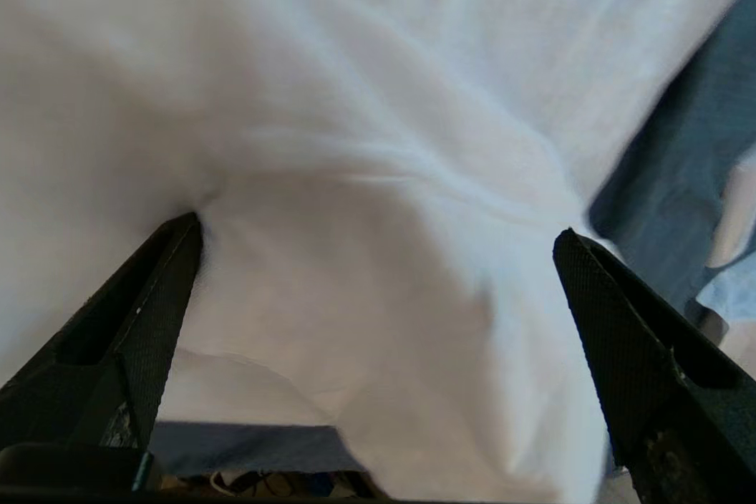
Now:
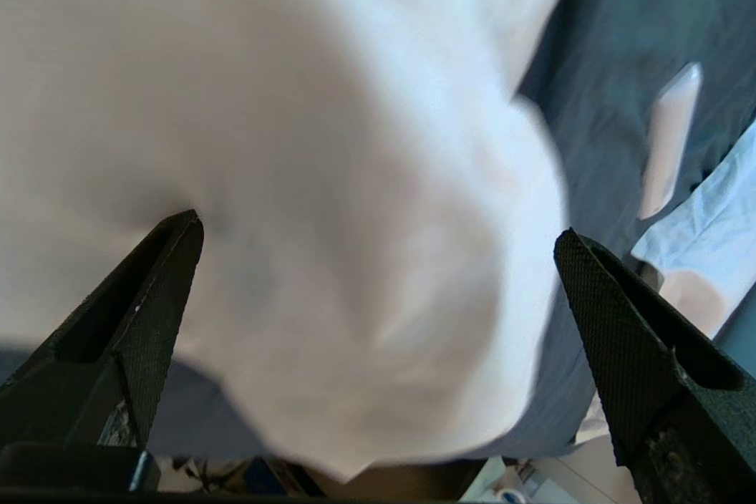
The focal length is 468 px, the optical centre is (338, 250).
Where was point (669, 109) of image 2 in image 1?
[746, 174]
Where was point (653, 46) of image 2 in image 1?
[732, 129]
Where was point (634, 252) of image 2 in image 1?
[699, 298]
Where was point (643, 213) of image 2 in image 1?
[712, 262]
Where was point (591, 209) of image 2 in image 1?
[656, 268]
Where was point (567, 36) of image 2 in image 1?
[646, 153]
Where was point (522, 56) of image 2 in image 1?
[603, 172]
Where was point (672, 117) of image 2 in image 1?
[749, 182]
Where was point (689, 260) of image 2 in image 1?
out of view
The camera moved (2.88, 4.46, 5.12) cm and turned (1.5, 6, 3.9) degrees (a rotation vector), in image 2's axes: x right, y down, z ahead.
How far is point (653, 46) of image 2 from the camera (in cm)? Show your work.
In image 1: (732, 129)
Lens distortion: small
Corrected for the turn = (732, 129) rotated by (-1.5, -6, -3.9) degrees = (645, 128)
Parallax in y = 128 − 46 = 82 px
Pixels from centre = 128 − 250 = -122 px
Depth = (focal length × move down − pixels from centre × move ahead) ÷ parallax = (468 × 4.46 − (-122) × 5.12) ÷ 82 = (2087.28 − (-624.64)) ÷ 82 = 2711.92 ÷ 82 = 33.1 cm
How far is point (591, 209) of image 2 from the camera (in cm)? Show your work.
In image 1: (656, 268)
Lens distortion: small
Corrected for the turn = (656, 268) rotated by (-1.5, -6, -3.9) degrees = (590, 260)
Parallax in y = 260 − 209 = 51 px
Pixels from centre = 260 − 250 = 10 px
Depth = (focal length × move down − pixels from centre × move ahead) ÷ parallax = (468 × 4.46 − 10 × 5.12) ÷ 51 = (2087.28 − 51.2) ÷ 51 = 2036.08 ÷ 51 = 39.9 cm
